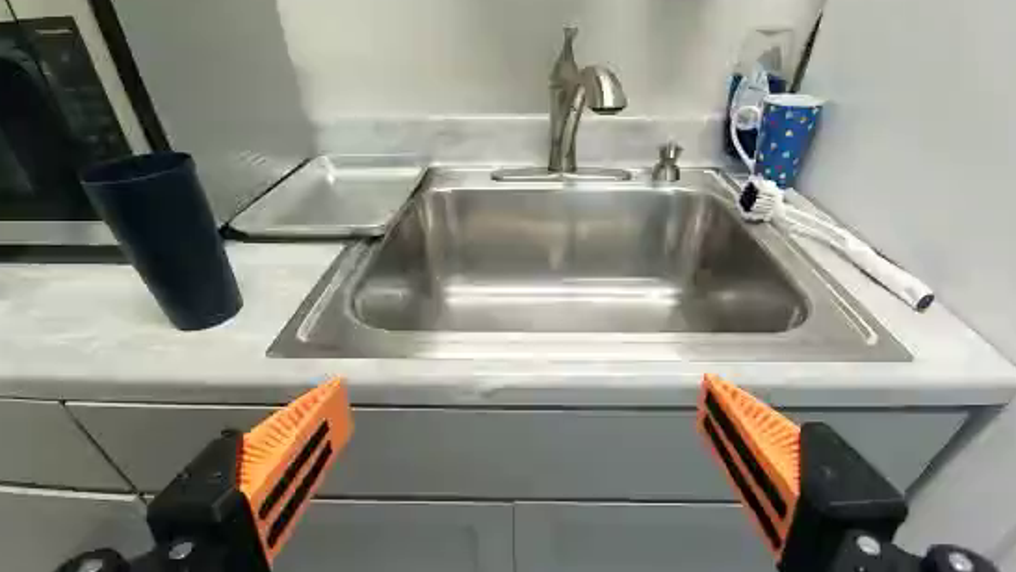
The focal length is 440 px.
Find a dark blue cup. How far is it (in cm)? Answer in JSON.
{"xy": [166, 242], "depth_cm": 41.0}
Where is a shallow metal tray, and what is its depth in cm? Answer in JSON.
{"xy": [327, 199], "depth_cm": 74.6}
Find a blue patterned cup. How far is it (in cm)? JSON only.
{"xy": [788, 140], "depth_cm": 71.5}
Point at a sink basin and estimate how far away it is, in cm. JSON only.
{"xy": [582, 270], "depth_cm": 85.6}
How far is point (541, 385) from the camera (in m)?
0.416
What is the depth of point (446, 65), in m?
0.826
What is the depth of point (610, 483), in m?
0.483
